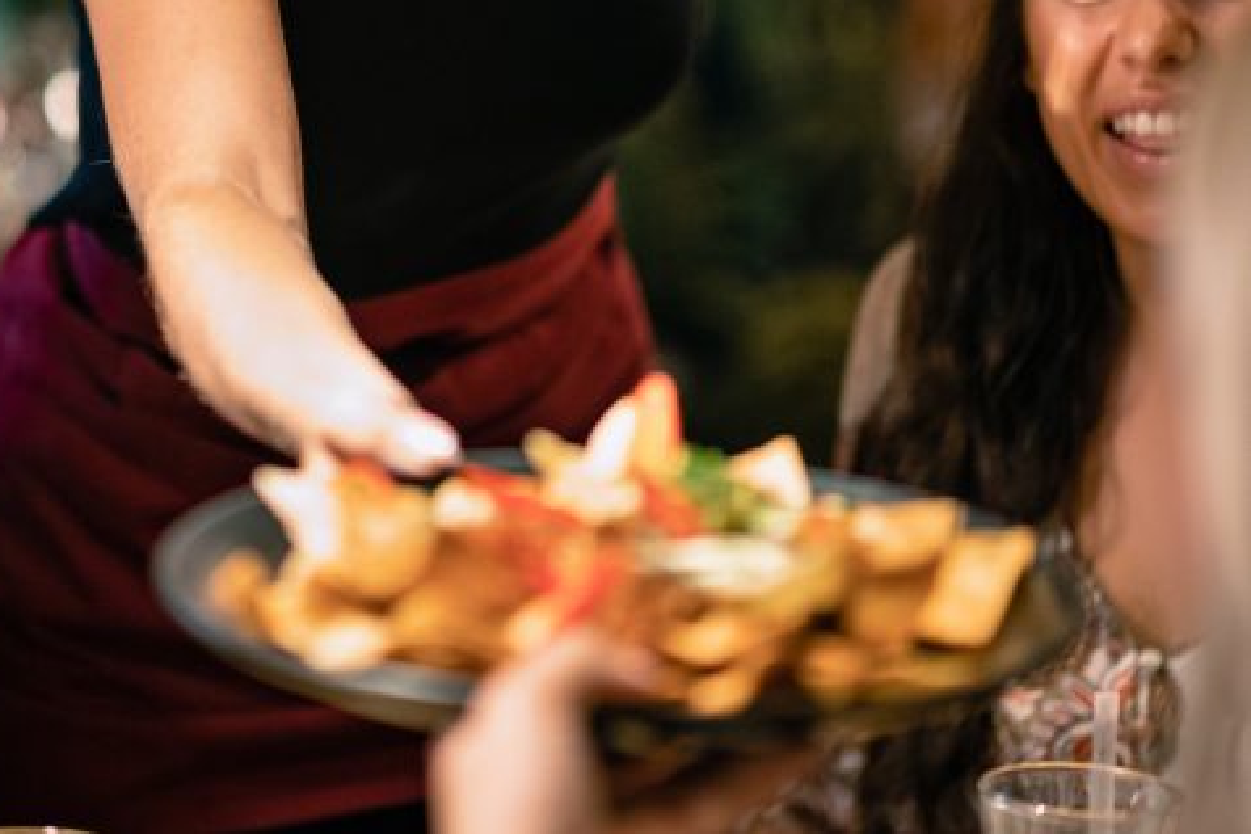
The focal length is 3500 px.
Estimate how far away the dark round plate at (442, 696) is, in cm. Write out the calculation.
Opposite edges: (159, 603), (1079, 603)
Real size ≈ 30.2 cm
Size in pixels = 1079 − 159 = 920 px
Depth = focal length × real size / size in pixels = 3500 × 30.2 / 920 = 114.9 cm
